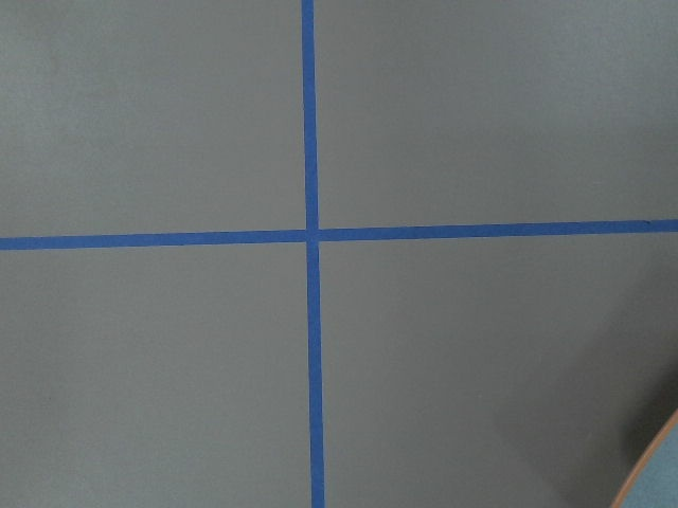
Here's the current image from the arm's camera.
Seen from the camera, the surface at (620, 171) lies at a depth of 0.396 meters.
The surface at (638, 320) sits 0.383 meters from the camera.
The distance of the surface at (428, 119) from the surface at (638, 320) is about 0.229 meters.
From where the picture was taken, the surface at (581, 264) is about 0.388 meters away.
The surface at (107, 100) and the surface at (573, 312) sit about 0.413 meters from each other.
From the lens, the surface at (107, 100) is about 0.406 meters away.
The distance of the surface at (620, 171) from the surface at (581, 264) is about 0.083 meters.
